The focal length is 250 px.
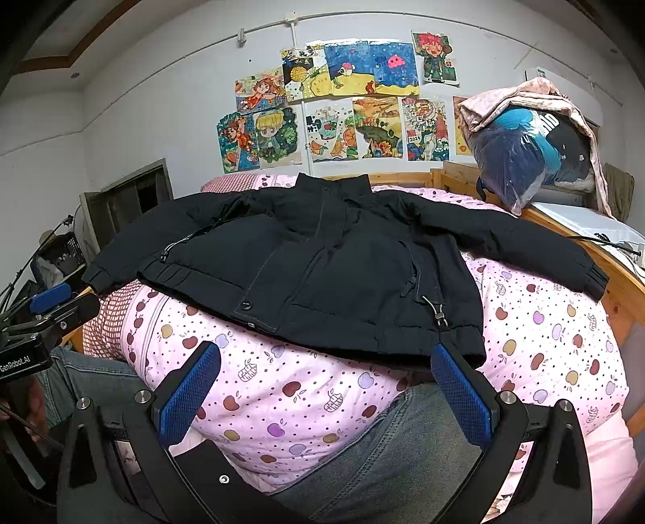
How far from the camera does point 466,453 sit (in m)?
0.190

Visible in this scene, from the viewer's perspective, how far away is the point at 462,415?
74 millimetres

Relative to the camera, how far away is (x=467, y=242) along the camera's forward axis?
1.389 feet

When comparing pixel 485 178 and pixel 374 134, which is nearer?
pixel 485 178

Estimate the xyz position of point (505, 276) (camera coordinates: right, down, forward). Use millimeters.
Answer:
(308, 7, 344)

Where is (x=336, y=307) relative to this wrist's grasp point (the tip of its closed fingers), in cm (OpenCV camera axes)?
(1.6, 0.7, 18.3)

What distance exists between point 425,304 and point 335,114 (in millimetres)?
1230

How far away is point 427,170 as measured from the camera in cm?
125.7

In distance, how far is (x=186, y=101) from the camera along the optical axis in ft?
3.772

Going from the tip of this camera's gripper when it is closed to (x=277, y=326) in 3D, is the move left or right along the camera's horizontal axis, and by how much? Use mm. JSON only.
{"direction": "left", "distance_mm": 56}

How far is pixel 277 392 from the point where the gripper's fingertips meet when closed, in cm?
19.0

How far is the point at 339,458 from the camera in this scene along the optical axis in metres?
0.253

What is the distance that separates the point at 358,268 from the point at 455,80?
4.649ft

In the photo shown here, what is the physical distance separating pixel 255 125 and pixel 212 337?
1.335 m

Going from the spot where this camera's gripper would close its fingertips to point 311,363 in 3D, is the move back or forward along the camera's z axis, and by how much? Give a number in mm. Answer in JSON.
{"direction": "forward", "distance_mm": 167}

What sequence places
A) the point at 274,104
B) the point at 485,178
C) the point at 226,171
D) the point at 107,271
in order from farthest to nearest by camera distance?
1. the point at 226,171
2. the point at 274,104
3. the point at 485,178
4. the point at 107,271

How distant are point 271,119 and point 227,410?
4.627ft

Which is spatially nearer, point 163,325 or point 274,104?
point 163,325

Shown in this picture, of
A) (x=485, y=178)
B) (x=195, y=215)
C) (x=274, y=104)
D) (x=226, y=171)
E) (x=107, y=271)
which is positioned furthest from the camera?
(x=226, y=171)

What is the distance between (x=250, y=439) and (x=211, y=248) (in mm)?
286

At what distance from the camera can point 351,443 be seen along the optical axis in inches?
10.55

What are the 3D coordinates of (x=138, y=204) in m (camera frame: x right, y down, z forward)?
(-1.525, -0.560, 1.604)

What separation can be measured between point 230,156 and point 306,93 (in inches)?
22.97

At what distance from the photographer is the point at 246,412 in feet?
0.865

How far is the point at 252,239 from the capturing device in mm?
391

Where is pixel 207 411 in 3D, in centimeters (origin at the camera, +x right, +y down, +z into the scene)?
(-14.8, 17.8, 26.1)

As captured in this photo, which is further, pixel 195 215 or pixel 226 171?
pixel 226 171
